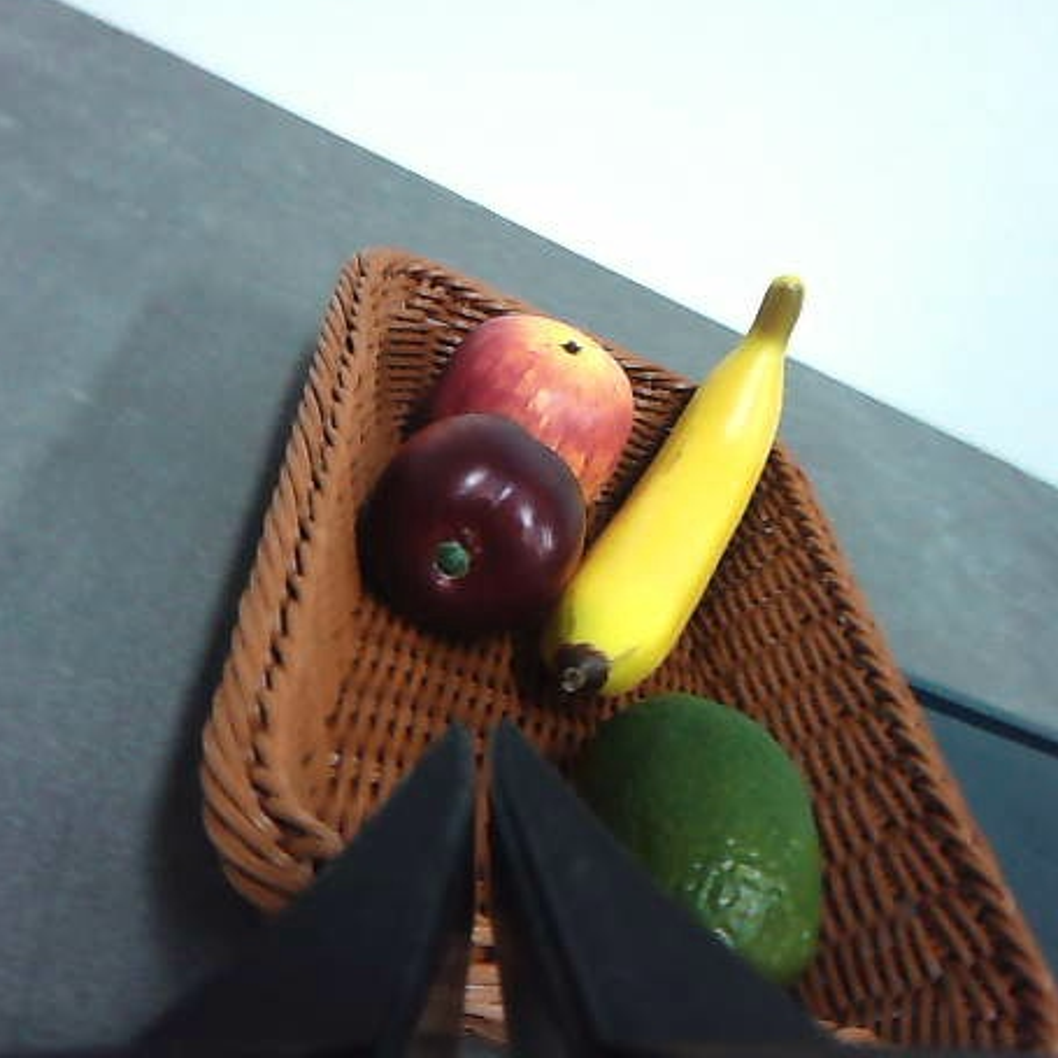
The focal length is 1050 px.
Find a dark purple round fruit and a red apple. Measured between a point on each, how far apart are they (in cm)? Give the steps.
Dark purple round fruit: at (470, 526), depth ≈ 29.3 cm
Red apple: at (540, 391), depth ≈ 34.3 cm
Offset in the image plane ≈ 4.8 cm
Depth offset = 34.3 - 29.3 = 5.0 cm
Distance = √(offset in the image plane² + depth offset²) = √(4.8² + 5.0²) = 6.9 cm
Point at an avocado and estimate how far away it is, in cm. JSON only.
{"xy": [719, 826], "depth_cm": 23.4}
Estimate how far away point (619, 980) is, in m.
0.073
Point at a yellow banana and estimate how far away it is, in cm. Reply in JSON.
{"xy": [680, 512], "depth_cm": 35.3}
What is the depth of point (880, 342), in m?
0.774
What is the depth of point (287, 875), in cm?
17.2
